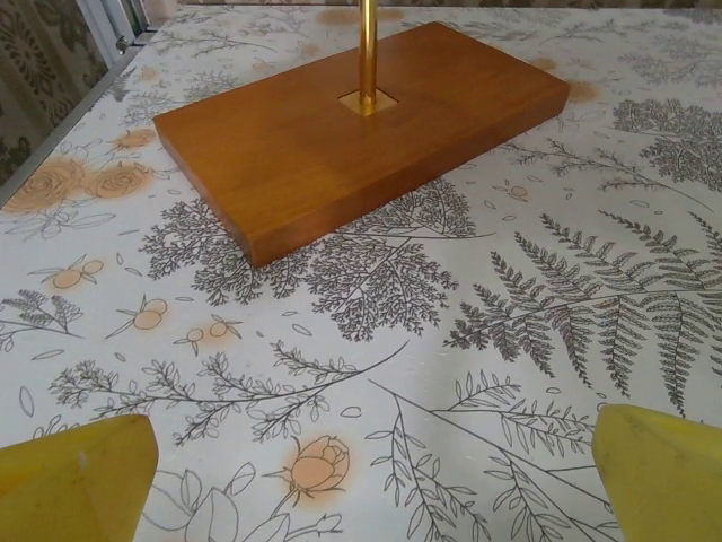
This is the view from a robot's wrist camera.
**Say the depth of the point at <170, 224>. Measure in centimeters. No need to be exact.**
21 cm.

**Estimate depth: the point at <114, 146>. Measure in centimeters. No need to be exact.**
26 cm.

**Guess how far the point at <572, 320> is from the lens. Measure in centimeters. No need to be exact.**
17 cm.

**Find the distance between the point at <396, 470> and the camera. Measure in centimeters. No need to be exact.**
14 cm.

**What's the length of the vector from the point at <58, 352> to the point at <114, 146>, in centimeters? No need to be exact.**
14 cm.

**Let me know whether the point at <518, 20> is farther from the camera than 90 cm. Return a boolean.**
False

